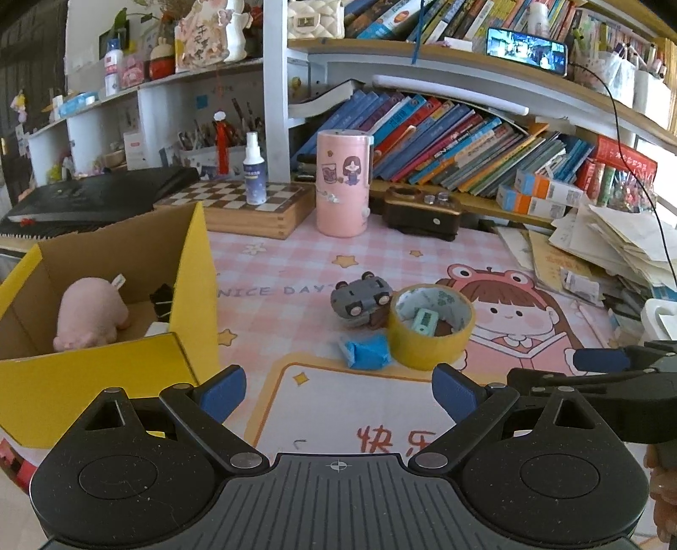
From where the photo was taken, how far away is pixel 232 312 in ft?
1.138

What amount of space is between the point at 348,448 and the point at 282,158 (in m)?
0.529

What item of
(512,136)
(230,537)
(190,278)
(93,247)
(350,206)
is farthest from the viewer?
(512,136)

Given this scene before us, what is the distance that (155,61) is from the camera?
19.81 inches

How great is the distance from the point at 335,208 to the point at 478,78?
45.1 centimetres

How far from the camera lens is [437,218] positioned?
49.1 centimetres

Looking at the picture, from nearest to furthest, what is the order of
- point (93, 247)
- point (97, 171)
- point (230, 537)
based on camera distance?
point (230, 537) < point (93, 247) < point (97, 171)

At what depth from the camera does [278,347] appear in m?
0.308

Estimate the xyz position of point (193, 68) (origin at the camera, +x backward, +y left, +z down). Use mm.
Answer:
(-467, 297, -450)

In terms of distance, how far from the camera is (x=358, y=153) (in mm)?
425

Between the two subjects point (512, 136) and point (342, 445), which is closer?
point (342, 445)

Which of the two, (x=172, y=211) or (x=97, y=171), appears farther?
(x=97, y=171)

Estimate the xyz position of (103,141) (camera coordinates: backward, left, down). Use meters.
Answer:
(-0.812, 0.871, -0.549)

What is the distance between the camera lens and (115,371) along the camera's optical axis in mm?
149

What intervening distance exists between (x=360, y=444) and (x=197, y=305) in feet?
0.551

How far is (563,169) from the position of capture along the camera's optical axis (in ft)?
1.683

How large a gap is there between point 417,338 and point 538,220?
1.480ft

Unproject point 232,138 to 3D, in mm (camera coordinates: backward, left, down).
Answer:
(-715, 280, -396)

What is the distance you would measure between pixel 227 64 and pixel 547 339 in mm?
727

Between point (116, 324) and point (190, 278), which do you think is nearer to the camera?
point (190, 278)

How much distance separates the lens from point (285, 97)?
0.499 m

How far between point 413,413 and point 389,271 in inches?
8.56

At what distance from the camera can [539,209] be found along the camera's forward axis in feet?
1.734
